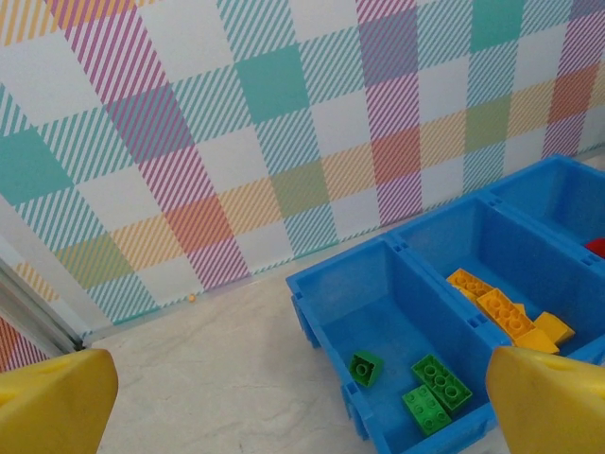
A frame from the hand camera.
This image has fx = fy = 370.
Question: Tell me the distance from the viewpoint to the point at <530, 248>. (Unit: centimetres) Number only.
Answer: 46.1

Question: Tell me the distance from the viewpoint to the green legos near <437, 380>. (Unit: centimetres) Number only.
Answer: 43.1

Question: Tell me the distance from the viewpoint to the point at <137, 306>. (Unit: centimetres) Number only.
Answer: 65.3

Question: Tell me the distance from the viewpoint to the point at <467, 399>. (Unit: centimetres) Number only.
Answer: 40.2

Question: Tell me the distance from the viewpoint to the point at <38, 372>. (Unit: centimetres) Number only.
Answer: 7.8

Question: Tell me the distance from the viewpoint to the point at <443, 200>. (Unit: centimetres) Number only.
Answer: 71.8

